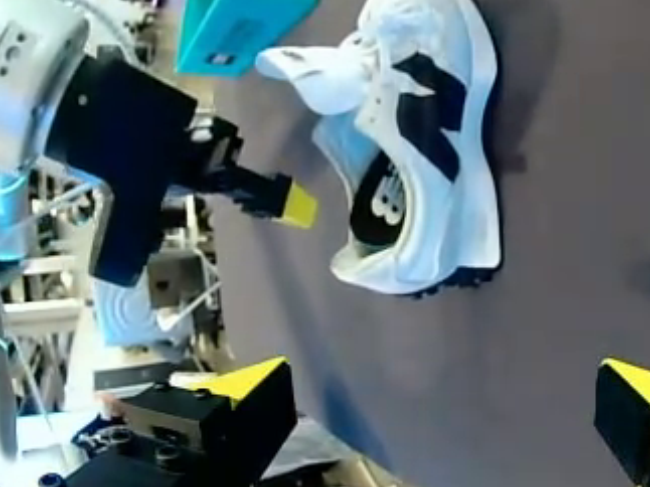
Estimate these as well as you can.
Please determine whether the spot at (363, 393) is closer to the camera than the spot at (457, 184).
=> No.
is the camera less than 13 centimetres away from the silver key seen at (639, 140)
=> I don't see a silver key.
how far between the spot at (532, 481) and the spot at (276, 351)
Roughly is fine. Tell me briefly.
=> Straight line: 55 centimetres.
